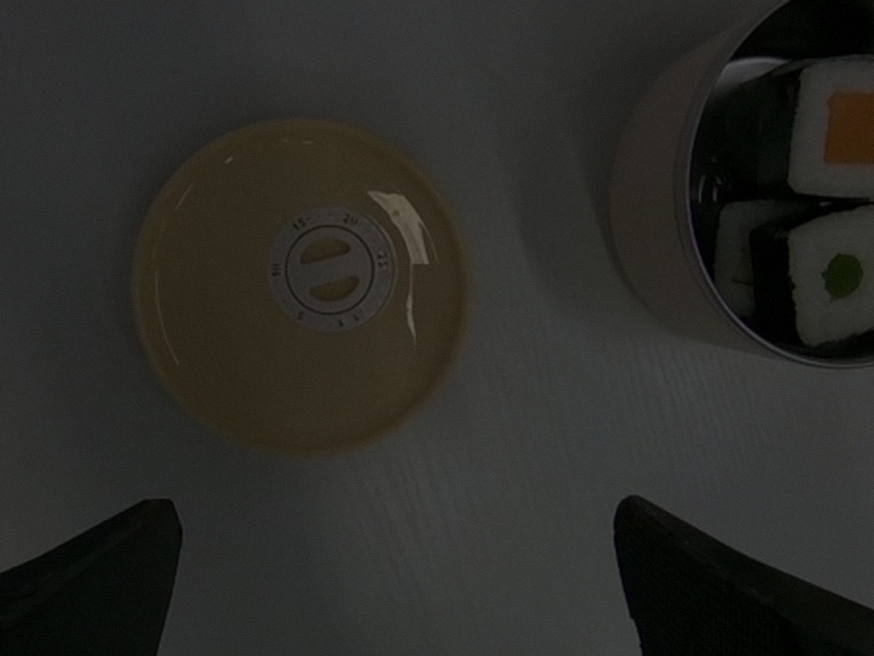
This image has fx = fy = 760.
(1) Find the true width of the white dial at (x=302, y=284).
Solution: 4.2 cm
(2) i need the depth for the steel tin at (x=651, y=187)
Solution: 23.9 cm
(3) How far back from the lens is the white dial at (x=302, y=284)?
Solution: 26.2 cm
